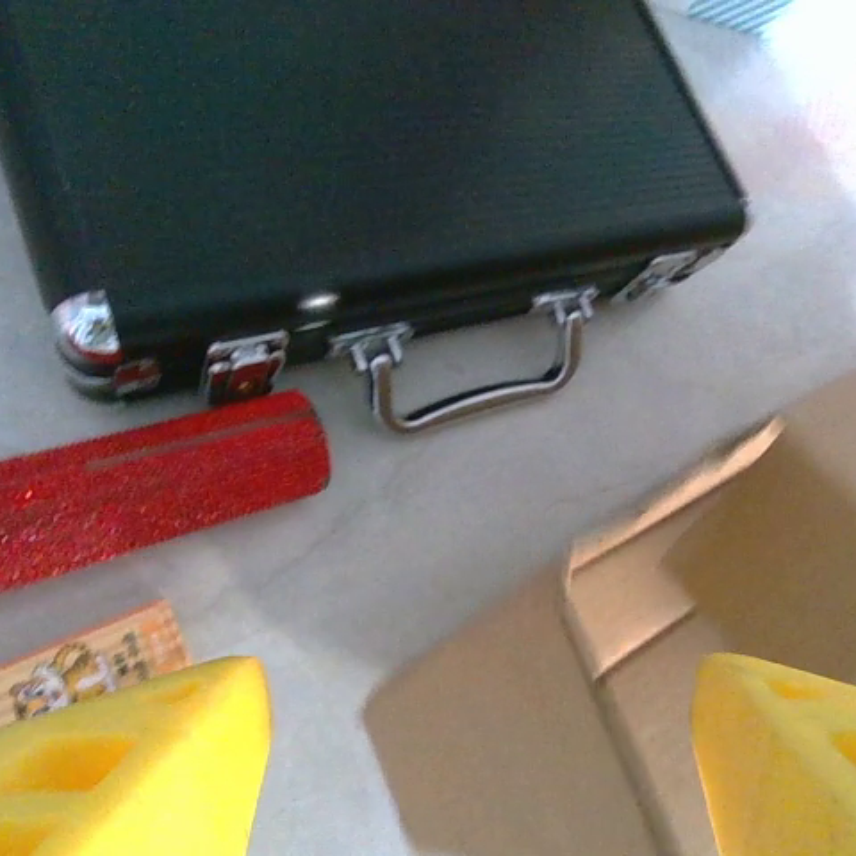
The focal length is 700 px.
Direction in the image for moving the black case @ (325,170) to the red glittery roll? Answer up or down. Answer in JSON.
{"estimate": "down"}
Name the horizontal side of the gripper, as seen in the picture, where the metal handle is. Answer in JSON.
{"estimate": "left"}
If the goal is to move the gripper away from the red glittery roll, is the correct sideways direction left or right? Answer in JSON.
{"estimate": "right"}
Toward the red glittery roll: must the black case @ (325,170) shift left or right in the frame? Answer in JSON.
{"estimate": "left"}
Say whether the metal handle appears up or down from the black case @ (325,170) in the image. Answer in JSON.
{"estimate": "down"}
